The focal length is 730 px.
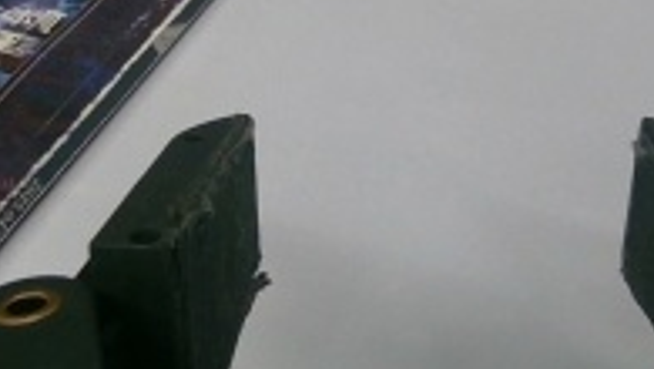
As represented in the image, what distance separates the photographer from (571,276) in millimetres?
143

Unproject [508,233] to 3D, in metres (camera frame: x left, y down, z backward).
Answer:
(-0.038, 0.010, -0.152)

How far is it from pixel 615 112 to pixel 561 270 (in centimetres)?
4.7

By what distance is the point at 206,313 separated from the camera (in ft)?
0.267

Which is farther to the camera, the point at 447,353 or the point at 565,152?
the point at 565,152

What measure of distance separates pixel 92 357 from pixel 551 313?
0.323 ft

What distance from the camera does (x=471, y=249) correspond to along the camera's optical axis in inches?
5.92

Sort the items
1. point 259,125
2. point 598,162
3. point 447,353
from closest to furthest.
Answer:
point 447,353, point 598,162, point 259,125

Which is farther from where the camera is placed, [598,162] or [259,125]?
[259,125]

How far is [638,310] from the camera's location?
136 millimetres

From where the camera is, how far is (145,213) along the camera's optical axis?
0.259ft

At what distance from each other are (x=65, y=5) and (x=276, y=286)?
0.116m

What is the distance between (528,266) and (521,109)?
45 millimetres

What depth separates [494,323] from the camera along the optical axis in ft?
0.457

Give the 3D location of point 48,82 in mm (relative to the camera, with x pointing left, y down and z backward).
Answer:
(71, -27, -193)

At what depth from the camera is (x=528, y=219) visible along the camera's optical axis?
153 millimetres

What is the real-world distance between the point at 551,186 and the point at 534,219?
0.033 feet

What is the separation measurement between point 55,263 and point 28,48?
0.070 metres

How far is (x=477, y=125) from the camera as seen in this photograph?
172 mm

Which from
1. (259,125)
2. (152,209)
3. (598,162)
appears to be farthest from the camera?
(259,125)

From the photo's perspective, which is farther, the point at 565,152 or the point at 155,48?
the point at 155,48

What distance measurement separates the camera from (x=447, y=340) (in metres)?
0.139

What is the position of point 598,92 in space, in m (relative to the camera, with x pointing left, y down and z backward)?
(-0.067, -0.023, -0.174)
